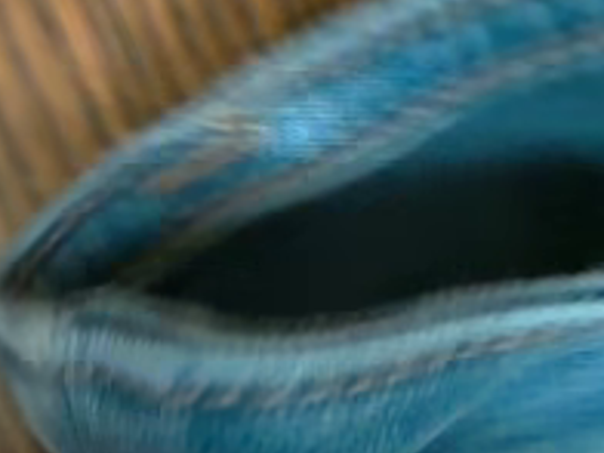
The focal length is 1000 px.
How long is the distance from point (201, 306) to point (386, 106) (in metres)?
0.024

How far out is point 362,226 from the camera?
92mm

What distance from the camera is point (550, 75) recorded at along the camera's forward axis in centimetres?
9.3

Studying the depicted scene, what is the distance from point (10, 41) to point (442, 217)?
4.2 centimetres

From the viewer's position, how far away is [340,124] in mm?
90

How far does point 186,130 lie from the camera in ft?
0.293

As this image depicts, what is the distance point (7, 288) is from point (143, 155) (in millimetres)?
17

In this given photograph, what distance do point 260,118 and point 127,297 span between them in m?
0.020

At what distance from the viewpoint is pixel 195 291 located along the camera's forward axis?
0.293 feet

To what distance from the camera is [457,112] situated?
0.092 m

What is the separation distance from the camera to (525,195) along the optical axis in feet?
0.309

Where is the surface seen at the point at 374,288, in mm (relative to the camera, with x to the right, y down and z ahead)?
(6, 6, 92)

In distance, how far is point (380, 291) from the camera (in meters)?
0.092

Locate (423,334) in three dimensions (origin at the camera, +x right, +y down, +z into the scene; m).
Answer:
(0.011, 0.010, 0.090)

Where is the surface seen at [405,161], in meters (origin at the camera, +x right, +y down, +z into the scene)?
(0.009, -0.006, 0.092)

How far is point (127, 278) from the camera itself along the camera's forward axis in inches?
3.48
